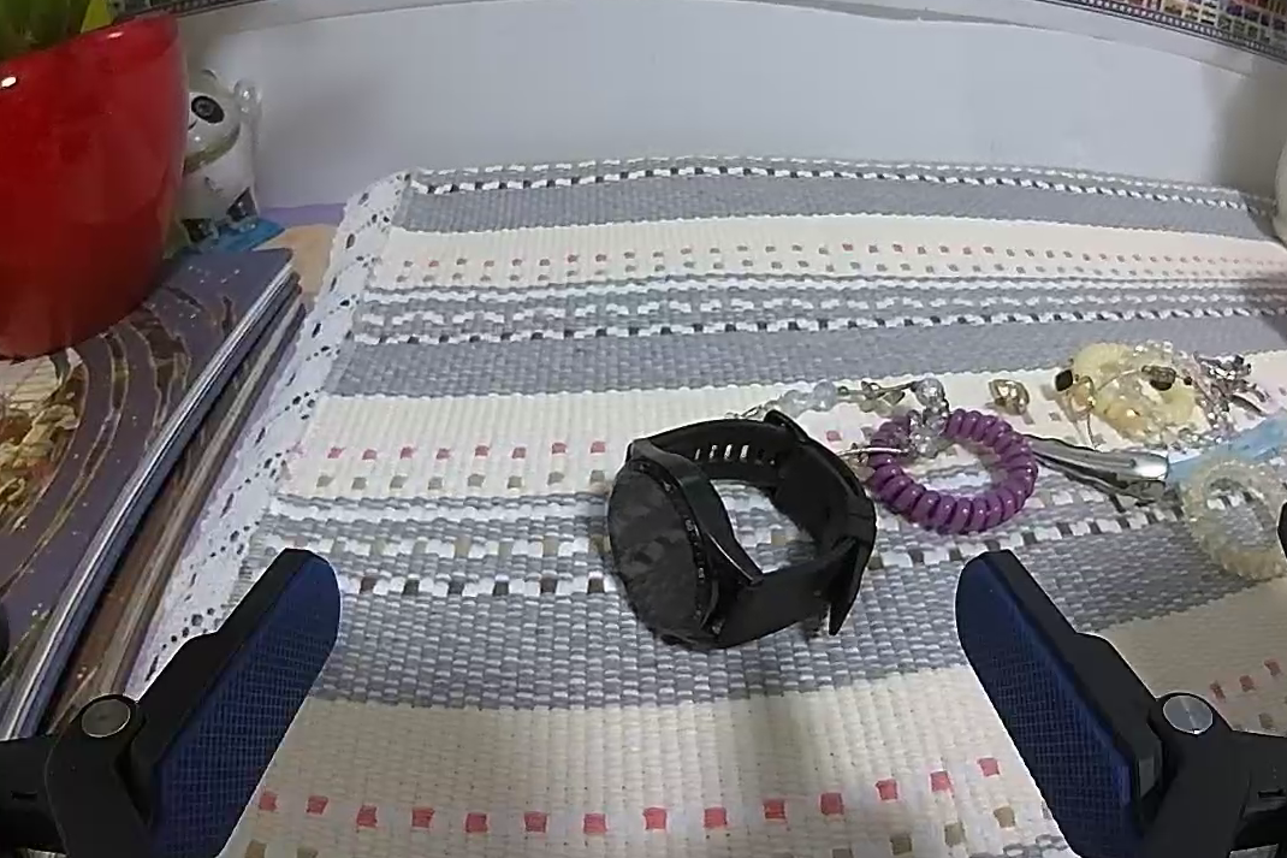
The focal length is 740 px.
quick one: does the striped cloth located at (533,838) move right or left to get to the red plant pot located at (24,185)? -> Left.
Relative position in the image: is the red plant pot located at (24,185) right or left of the black watch? -> Left.
Based on the image, is the black watch more than 200 millimeters across? Reply YES or NO. -> NO.
Which way, up or down in the image, would the black watch have to slide to end up at the striped cloth located at (533,838)? -> Down.
Which vertical direction in the frame gets the red plant pot located at (24,185) over to the black watch? -> Down.
